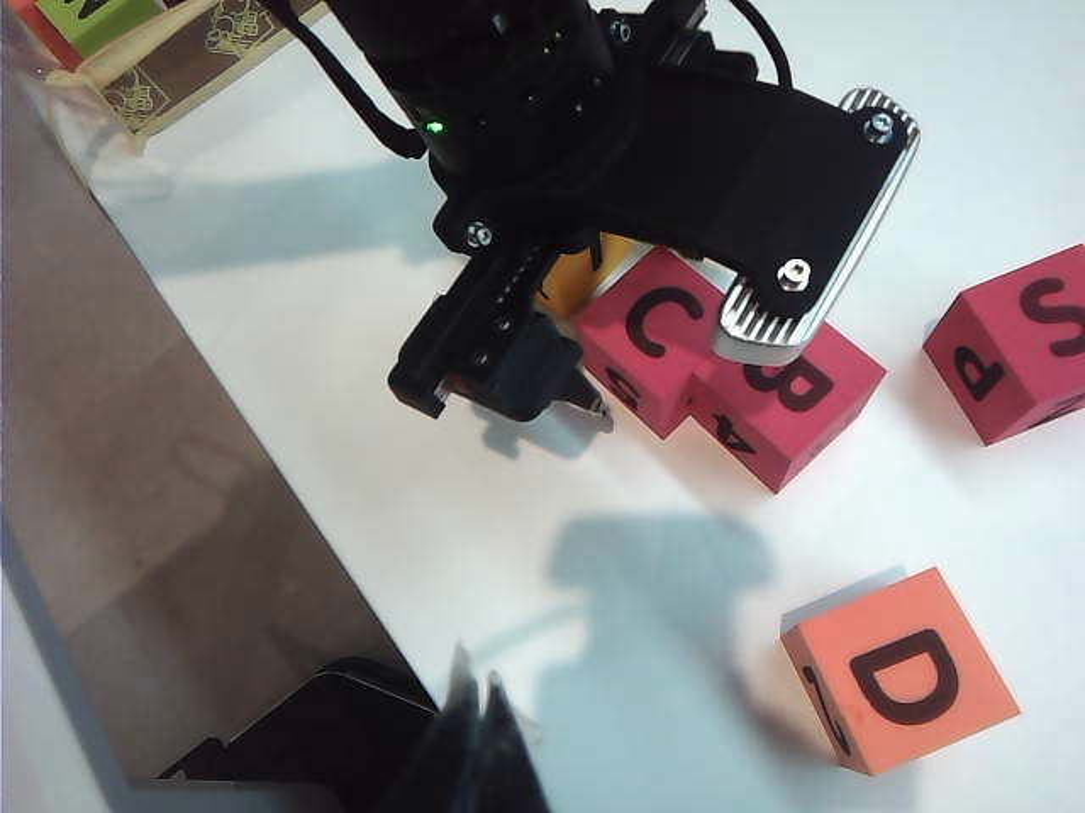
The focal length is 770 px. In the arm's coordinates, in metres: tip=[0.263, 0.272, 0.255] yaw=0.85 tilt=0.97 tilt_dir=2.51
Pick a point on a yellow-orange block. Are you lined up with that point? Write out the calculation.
Yellow-orange block: pixel (570, 283)
Spot straight below the gripper: (611, 731)
Gap right in the image ≈ -0.014 m
Gap up in the image ≈ 0.187 m
Image right, in the arm's axes = (cos(yaw), sin(yaw)) = (cos(0.85), sin(0.85)) = (0.660, 0.751)
Image up, in the arm's axes = (-sin(yaw), cos(yaw)) = (-0.751, 0.660)
Move = gap right · image right + gap up · image up = -0.014 · (0.660, 0.751) + 0.187 · (-0.751, 0.660) = (-0.150, 0.113) m
Target = tip + move = (0.263, 0.272) + (-0.150, 0.113) = (0.113, 0.385) m
Distance to move = √((-0.150)² + 0.113²) = 0.188 m
Lined up (within 0.02 m)? 0.188 ≥ 0.02, so no
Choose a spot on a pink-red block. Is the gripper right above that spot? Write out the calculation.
Pink-red block: pixel (1007, 342)
Spot straight below the gripper: (611, 731)
Gap right in the image ≈ 0.151 m
Gap up in the image ≈ 0.134 m
Image right, in the arm's axes = (cos(yaw), sin(yaw)) = (cos(0.85), sin(0.85)) = (0.660, 0.751)
Image up, in the arm's axes = (-sin(yaw), cos(yaw)) = (-0.751, 0.660)
Move = gap right · image right + gap up · image up = 0.151 · (0.660, 0.751) + 0.134 · (-0.751, 0.660) = (-0.001, 0.202) m
Target = tip + move = (0.263, 0.272) + (-0.001, 0.202) = (0.262, 0.474) m
Distance to move = √((-0.001)² + 0.202²) = 0.202 m
Lined up (within 0.02 m)? 0.202 ≥ 0.02, so no
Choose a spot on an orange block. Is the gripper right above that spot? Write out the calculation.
Orange block: pixel (902, 681)
Spot straight below the gripper: (611, 731)
Gap right in the image ≈ 0.098 m
Gap up in the image ≈ 0.016 m
Image right, in the arm's axes = (cos(yaw), sin(yaw)) = (cos(0.85), sin(0.85)) = (0.660, 0.751)
Image up, in the arm's axes = (-sin(yaw), cos(yaw)) = (-0.751, 0.660)
Move = gap right · image right + gap up · image up = 0.098 · (0.660, 0.751) + 0.016 · (-0.751, 0.660) = (0.053, 0.084) m
Target = tip + move = (0.263, 0.272) + (0.053, 0.084) = (0.316, 0.356) m
Distance to move = √(0.053² + 0.084²) = 0.099 m
Lined up (within 0.02 m)? 0.099 ≥ 0.02, so no
